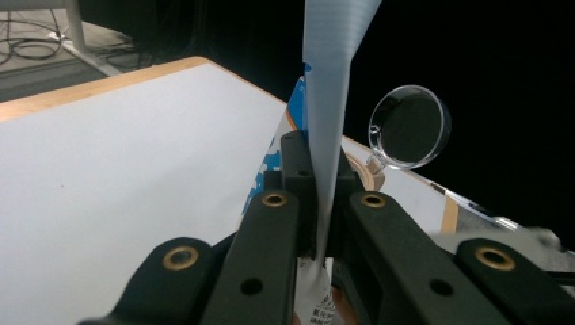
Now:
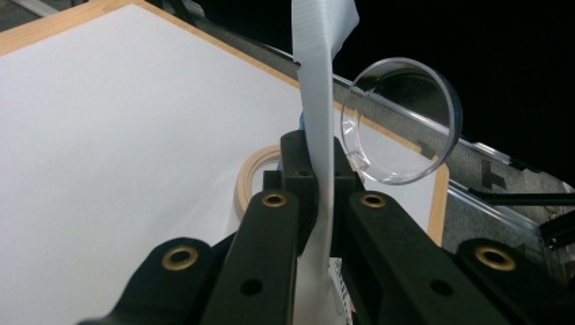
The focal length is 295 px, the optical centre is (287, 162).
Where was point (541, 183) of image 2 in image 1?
[569, 265]
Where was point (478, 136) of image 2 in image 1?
[494, 208]
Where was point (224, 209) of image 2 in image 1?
hidden
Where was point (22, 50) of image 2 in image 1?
[136, 84]
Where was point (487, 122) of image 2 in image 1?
[502, 194]
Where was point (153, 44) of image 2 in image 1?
[224, 89]
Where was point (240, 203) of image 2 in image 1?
hidden
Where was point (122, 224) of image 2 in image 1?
[200, 201]
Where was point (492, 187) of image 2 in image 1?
hidden
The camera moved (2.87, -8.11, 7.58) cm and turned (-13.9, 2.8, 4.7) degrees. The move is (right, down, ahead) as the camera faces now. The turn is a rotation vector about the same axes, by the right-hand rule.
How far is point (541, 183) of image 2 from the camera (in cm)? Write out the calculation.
Match in image 1: (569, 265)
Lens distortion: small
With the camera's turn undone = (569, 265) rotated by (13.9, -2.8, -4.7) degrees = (536, 167)
Disparity in y = 167 - 183 = -16 px
Pixels from centre = 167 - 162 = 5 px
Depth = (focal length * move down - pixels from centre * move ahead) / disparity = (295 * (-8.11) - 5 * 7.58) / (-16) = (-2392.45 - 37.9) / (-16) = -2430.35 / (-16) = 151.9 cm
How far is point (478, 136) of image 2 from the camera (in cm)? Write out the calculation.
Match in image 1: (494, 208)
Lens distortion: small
With the camera's turn undone = (494, 208) rotated by (13.9, -2.8, -4.7) degrees = (473, 120)
Disparity in y = 120 - 136 = -16 px
Pixels from centre = 120 - 162 = -42 px
Depth = (focal length * move down - pixels from centre * move ahead) / disparity = (295 * (-8.11) - (-42) * 7.58) / (-16) = (-2392.45 - (-318.36)) / (-16) = -2074.09 / (-16) = 129.6 cm
